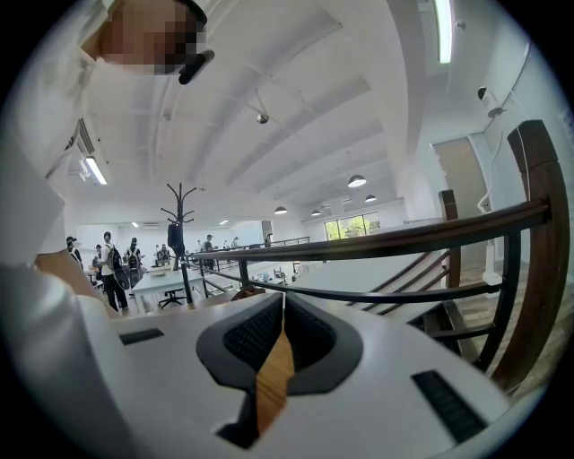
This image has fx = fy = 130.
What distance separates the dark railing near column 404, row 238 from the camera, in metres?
~0.33 metres.
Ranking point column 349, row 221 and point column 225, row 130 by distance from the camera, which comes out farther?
Point column 349, row 221.
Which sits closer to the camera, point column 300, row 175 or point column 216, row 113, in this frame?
Point column 216, row 113.
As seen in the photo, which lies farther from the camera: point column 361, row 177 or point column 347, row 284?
Point column 361, row 177.
